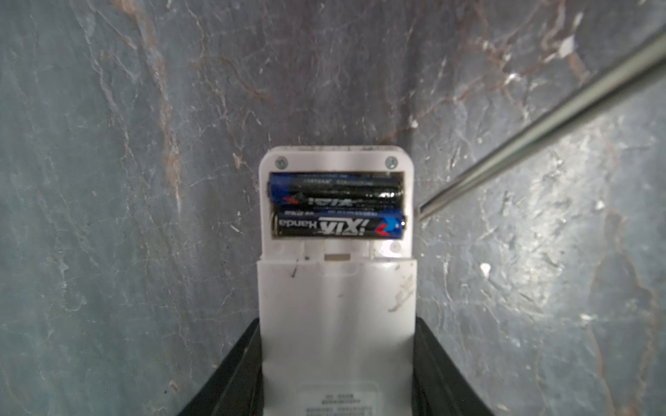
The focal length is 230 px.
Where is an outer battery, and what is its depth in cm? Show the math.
Position in the image: (295, 223)
Edges: (272, 222), (404, 225)
Size in pixels = sqrt((404 - 272)^2 + (225 - 222)^2) = 132 px
Actual size ≈ 4.5 cm
Distance = focal length * actual size / size in pixels = 230 * 4.5 / 132 = 7.8 cm
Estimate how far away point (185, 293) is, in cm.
13.2
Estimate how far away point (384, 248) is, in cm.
8.0
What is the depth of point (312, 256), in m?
0.08
